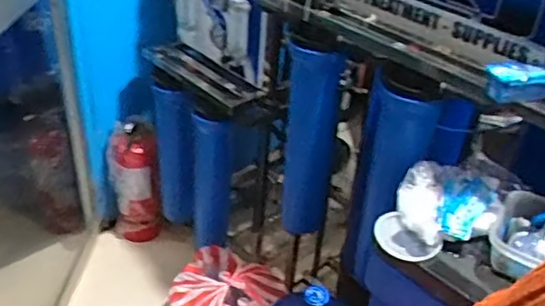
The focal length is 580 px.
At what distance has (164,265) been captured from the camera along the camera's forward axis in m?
2.020

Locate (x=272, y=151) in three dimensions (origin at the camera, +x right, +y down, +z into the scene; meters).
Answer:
(-0.001, -0.007, 2.170)

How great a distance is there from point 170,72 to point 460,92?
2.731ft

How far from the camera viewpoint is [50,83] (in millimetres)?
2226

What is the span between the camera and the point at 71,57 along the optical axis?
5.469 feet

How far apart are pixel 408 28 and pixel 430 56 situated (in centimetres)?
9.8

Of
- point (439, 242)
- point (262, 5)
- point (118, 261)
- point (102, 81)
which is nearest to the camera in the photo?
point (439, 242)

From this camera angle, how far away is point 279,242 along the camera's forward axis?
1.986 metres

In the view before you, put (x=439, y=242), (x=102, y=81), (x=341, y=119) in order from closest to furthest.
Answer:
(x=439, y=242) → (x=102, y=81) → (x=341, y=119)

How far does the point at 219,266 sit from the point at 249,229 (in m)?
0.335

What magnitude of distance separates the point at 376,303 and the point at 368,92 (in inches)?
40.97

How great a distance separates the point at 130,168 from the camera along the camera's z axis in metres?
1.853

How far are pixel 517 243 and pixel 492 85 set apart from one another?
0.859 feet

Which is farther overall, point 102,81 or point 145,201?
point 145,201

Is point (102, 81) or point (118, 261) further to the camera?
point (118, 261)

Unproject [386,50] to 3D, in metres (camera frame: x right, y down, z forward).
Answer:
(0.211, -0.191, 1.074)

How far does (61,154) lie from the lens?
182.8cm

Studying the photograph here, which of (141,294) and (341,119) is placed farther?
(341,119)

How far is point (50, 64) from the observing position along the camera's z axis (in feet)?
7.036

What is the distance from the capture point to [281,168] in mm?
2048

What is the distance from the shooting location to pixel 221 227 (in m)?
2.015

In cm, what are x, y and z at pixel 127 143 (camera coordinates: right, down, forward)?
(-45.0, -3.0, 179.8)

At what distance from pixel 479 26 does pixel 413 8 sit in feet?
0.480
